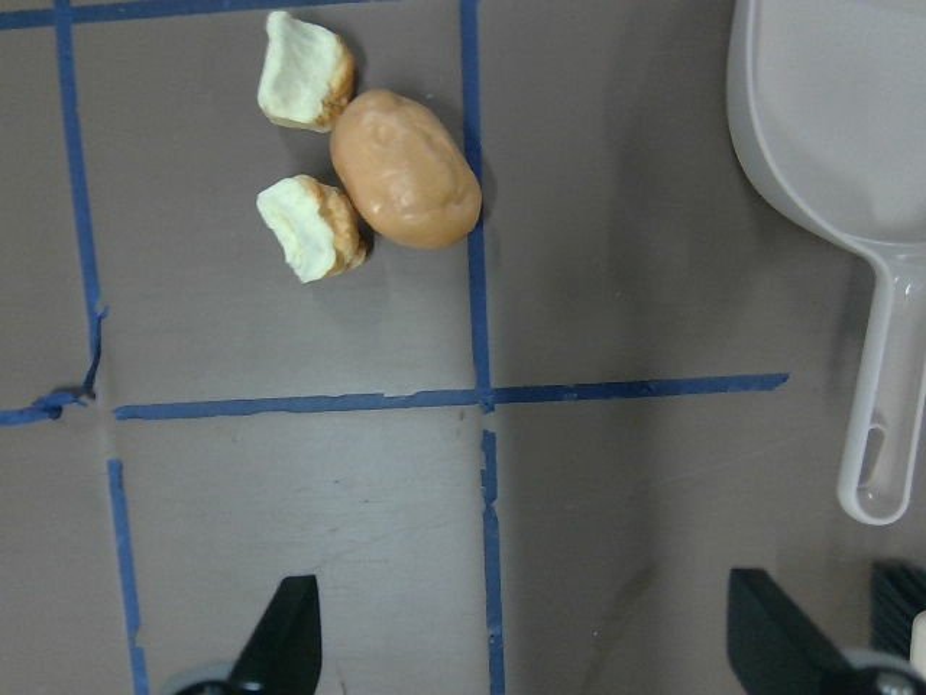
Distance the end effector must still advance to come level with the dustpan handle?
179 mm
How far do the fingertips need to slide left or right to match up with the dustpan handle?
196 mm right
